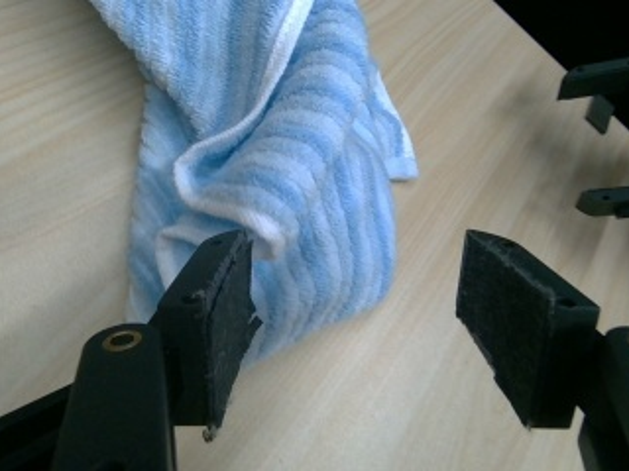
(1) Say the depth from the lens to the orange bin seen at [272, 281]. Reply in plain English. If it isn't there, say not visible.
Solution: not visible
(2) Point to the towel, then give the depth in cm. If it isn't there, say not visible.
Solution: [295, 167], 11.8cm
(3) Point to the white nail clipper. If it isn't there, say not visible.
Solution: not visible
